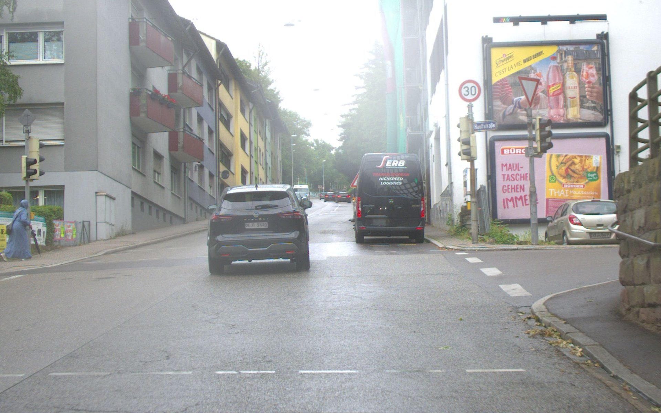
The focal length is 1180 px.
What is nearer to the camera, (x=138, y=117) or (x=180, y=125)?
(x=138, y=117)

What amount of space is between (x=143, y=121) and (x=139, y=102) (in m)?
1.18

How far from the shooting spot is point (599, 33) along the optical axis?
38412mm

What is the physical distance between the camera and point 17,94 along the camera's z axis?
37.8 m

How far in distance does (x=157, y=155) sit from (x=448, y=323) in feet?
122

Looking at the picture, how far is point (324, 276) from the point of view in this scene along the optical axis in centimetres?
2022

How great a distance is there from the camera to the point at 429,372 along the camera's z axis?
1005 centimetres

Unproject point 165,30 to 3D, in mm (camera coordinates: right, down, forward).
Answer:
(-6516, -6831, 47307)

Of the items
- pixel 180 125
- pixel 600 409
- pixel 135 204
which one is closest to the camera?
pixel 600 409

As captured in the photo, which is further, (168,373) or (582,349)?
(582,349)

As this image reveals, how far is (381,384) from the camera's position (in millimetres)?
9308

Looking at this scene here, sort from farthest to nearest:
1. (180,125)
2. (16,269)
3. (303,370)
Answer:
1. (180,125)
2. (16,269)
3. (303,370)

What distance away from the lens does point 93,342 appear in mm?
12378

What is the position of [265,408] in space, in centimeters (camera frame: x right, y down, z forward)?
(-44, 144, 832)

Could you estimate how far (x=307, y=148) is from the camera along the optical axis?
20.3 meters

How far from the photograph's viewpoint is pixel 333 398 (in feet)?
28.7

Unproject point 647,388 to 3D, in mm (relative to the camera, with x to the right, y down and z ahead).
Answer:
(2444, 1421, 9046)

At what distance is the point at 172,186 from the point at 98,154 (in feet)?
45.5

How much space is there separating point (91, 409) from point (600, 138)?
103ft

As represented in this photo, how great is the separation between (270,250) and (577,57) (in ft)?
68.6

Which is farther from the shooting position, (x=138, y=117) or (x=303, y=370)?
(x=138, y=117)

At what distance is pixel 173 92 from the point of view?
5456 centimetres

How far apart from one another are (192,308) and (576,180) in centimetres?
2422
